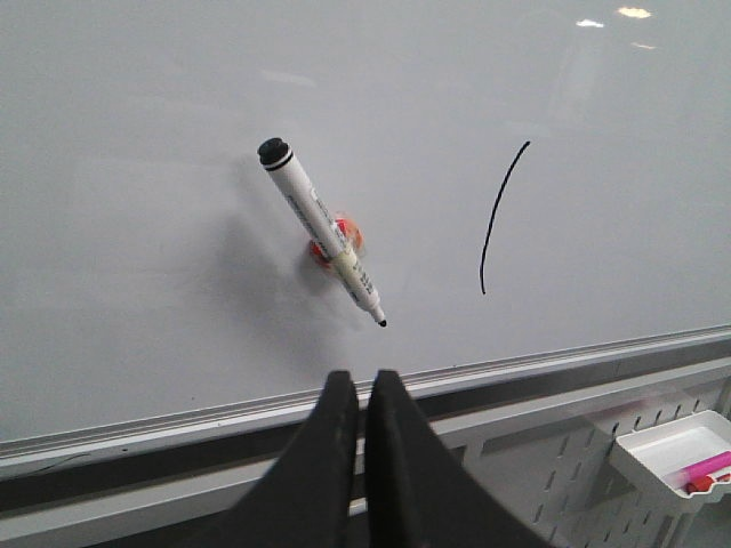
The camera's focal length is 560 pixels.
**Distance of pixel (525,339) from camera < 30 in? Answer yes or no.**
Yes.

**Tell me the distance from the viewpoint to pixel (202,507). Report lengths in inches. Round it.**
13 in.

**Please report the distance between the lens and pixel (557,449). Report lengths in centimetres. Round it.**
55 cm.

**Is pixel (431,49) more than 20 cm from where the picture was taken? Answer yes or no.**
Yes.

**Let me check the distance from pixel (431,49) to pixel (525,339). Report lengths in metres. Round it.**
0.24 m.

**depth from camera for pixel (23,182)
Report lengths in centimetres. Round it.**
23 cm.

